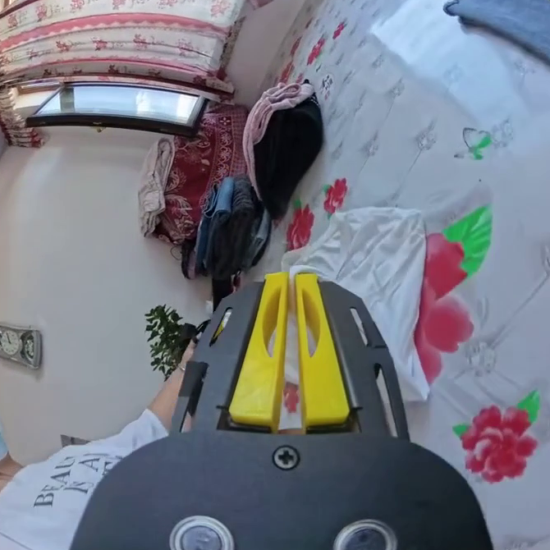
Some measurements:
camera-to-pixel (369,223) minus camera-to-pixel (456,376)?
Approximately 16.2 centimetres.
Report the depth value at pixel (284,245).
It's 72.1 centimetres away.
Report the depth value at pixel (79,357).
133.8 centimetres or so.
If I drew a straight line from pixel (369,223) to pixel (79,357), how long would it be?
Just about 207.7 centimetres.
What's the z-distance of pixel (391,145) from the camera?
Close to 33.6 centimetres.
